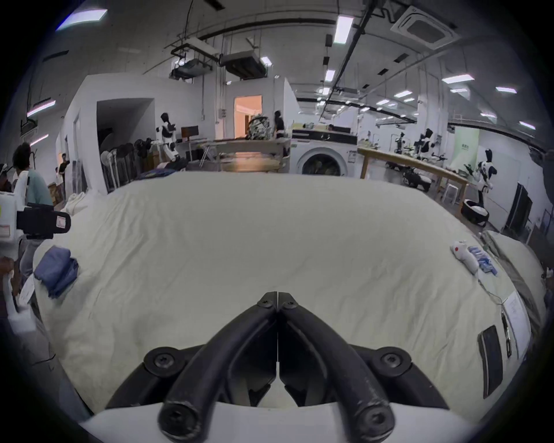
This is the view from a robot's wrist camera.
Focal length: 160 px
**Question:** What is the depth value of the spot at pixel [215, 258]? Use cm. No need to be exact. Leave out the unit.
**Answer:** 32

**Question:** distance from camera to the spot at pixel [273, 220]? Use cm. No need to be exact. Leave out the unit.
**Answer:** 45

**Question:** distance camera the spot at pixel [225, 259]
Use cm. No need to be exact. Leave out the unit.
**Answer:** 32

